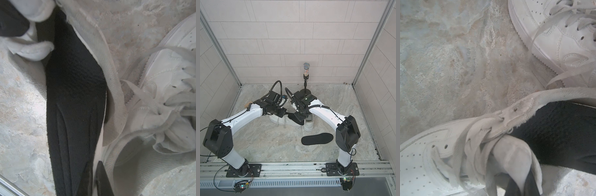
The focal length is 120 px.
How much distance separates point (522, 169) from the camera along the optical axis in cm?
7.5

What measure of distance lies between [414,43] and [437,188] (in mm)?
187

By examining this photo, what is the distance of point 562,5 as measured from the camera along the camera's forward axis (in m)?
0.161

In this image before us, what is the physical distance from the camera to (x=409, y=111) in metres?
0.204

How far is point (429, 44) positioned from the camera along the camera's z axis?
21.1cm

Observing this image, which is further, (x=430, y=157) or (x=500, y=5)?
(x=500, y=5)

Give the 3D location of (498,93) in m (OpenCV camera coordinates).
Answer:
(0.002, -0.007, 0.209)

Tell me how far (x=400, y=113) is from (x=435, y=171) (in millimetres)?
101

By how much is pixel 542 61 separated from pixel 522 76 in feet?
0.141

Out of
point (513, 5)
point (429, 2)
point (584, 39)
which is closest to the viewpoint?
point (584, 39)

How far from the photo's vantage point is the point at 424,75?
0.208 meters

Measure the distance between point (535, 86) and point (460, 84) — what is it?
0.122m

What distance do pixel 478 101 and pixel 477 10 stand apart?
0.457ft

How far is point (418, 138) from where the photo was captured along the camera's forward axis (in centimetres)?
17.6

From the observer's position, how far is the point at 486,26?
214 millimetres

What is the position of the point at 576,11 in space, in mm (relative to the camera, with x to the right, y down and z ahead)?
(103, -106, 147)

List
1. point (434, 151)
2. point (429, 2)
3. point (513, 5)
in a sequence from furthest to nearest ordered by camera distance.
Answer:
point (429, 2), point (513, 5), point (434, 151)

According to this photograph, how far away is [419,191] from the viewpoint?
0.544 ft

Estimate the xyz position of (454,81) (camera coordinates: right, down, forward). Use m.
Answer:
(-0.063, -0.023, 0.209)

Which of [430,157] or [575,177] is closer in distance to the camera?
[430,157]

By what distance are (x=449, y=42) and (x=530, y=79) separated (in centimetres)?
13.8

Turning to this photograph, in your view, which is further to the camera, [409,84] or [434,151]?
[409,84]

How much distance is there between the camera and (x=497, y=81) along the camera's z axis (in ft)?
0.689
